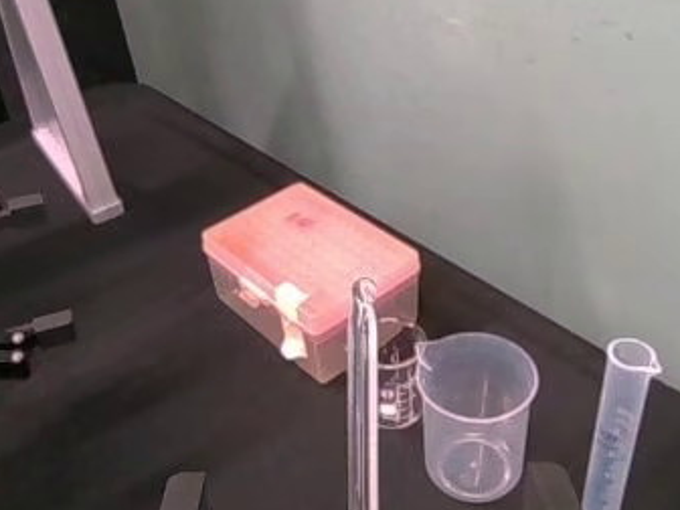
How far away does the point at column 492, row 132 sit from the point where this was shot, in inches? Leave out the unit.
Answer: 33.4
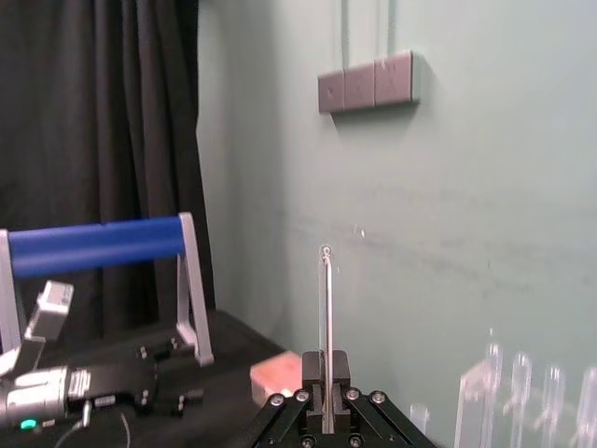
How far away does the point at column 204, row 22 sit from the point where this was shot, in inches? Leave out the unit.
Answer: 53.0
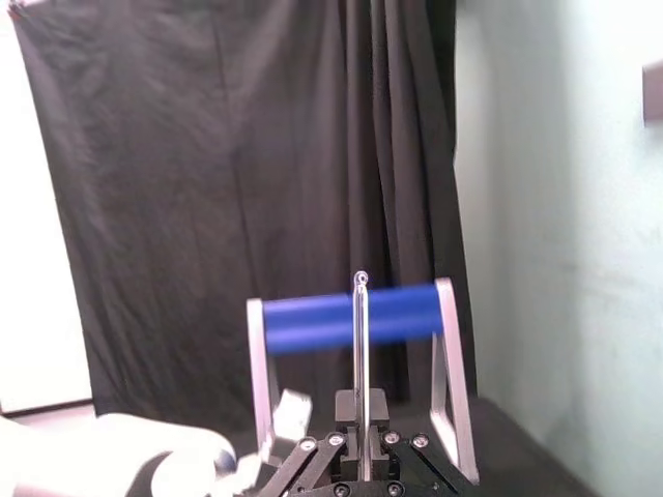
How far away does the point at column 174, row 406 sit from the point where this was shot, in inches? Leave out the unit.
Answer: 55.8
